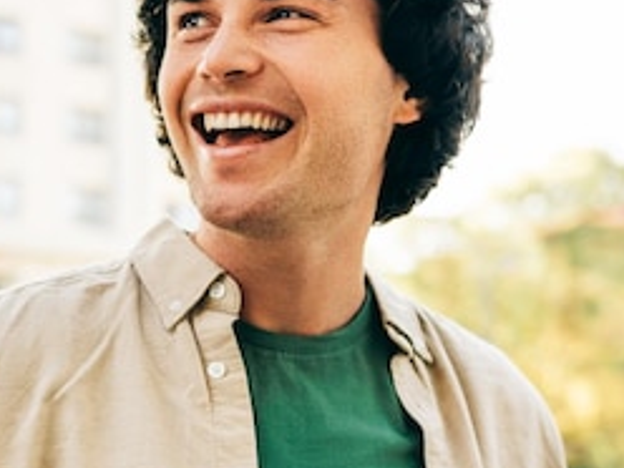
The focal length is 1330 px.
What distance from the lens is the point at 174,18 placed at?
2060mm

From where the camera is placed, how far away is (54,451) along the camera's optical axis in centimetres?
174

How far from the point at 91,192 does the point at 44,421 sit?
44544 millimetres

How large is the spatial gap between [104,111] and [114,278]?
45005mm

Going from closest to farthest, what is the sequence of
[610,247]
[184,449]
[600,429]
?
[184,449]
[600,429]
[610,247]

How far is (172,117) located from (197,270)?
26cm

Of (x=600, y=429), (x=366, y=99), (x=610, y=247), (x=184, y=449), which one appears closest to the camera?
(x=184, y=449)

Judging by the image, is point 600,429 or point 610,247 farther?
point 610,247

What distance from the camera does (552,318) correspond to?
35.8 metres

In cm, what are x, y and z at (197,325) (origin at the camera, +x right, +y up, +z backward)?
(-16, -13, -191)

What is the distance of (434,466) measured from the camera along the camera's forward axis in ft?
6.45

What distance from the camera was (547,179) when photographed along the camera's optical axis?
176 ft

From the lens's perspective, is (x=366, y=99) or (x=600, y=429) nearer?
(x=366, y=99)

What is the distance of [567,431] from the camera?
3634cm

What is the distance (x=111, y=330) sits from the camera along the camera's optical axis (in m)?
1.87

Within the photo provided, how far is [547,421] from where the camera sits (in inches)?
89.6

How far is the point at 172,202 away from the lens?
48595 mm

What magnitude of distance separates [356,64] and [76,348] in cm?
62

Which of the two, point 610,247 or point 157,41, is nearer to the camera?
point 157,41

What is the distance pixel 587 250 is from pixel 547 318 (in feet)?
39.0

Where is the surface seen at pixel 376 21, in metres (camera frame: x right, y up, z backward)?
(0.10, 0.34, -2.18)

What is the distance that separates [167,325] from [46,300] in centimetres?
18

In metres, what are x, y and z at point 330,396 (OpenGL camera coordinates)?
(0.03, -0.24, -1.99)
